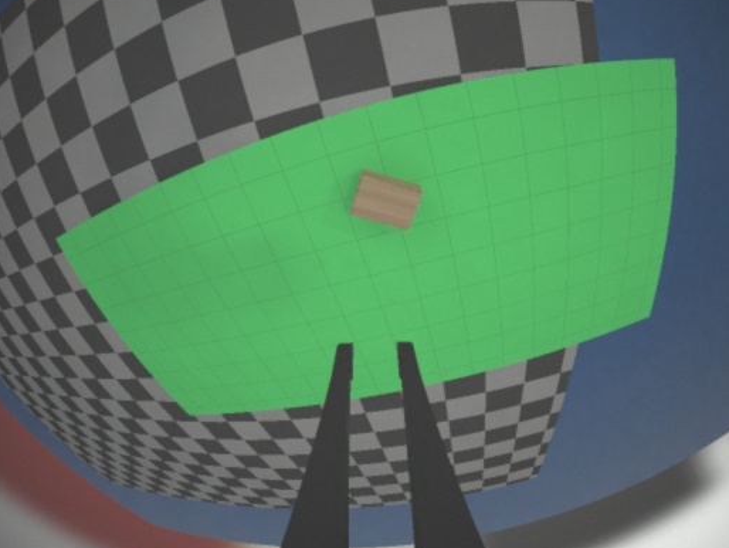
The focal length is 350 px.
Judge whether the block at pixel <386, 199> lies more than 52 cm away from the camera. Reply YES or NO. -> NO
distance from camera to pixel <617, 246>, in cm? -> Around 30.7 cm.
I want to know how far pixel <193, 80> is from the camera. Answer in cm. -> The camera is 23.0 cm from pixel <193, 80>.
